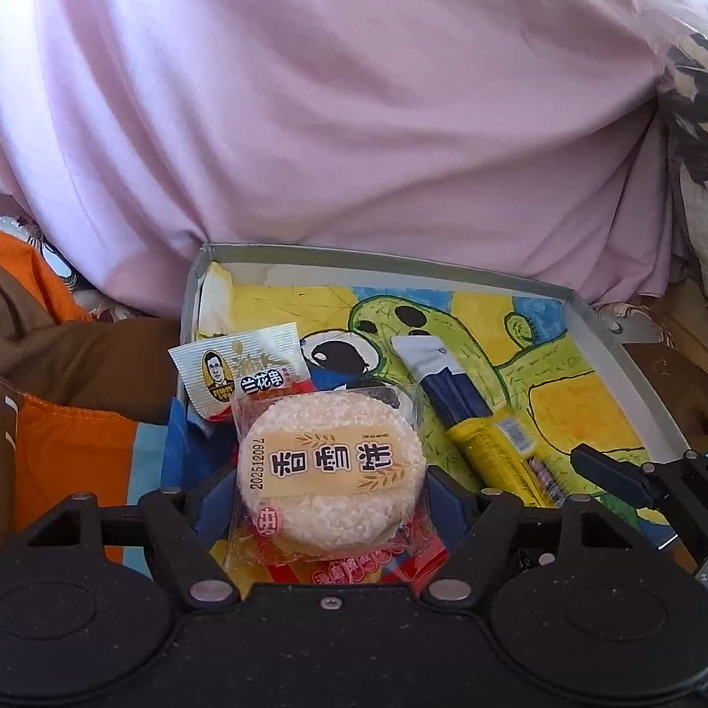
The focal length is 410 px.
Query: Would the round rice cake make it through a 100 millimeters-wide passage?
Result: yes
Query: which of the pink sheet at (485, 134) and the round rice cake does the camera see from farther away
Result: the pink sheet
